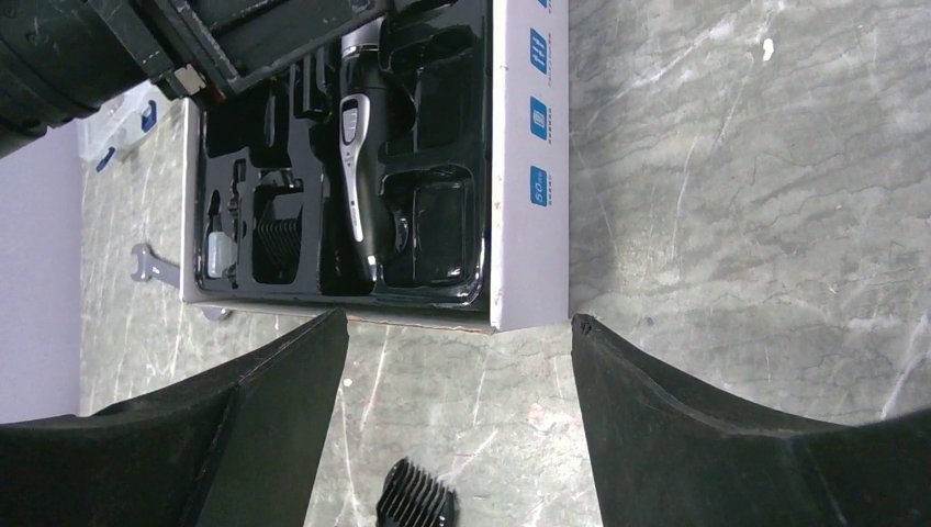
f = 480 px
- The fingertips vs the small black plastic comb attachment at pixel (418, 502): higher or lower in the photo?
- Higher
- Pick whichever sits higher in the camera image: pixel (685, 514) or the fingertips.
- The fingertips
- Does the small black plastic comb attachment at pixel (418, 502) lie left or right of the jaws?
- Left
